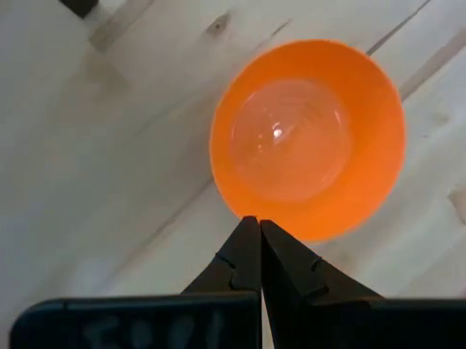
Operator: Tell me the distance from the camera to the orange mini bowl at (308, 137).
Robot: That's 22.4 cm.
Operator: Could you work out the distance between the orange mini bowl at (308, 137) and the point at (8, 49)?
Robot: 19.9 cm or so.
Operator: What's the distance from my viewpoint to the point at (72, 264)?
Robot: That's 22.4 cm.
Operator: How far is the point at (429, 118) beyond the point at (341, 222) as seen from the camera?
Robot: I'd say 3.8 cm.
Operator: How far does the point at (19, 47) sit from the point at (106, 88)?
Robot: About 5.4 cm apart.
Operator: What's the camera depth reading for the point at (106, 88)?
Robot: 20.1 cm.
Operator: Depth estimate for the point at (8, 49), please.
Robot: Depth: 18.9 cm.
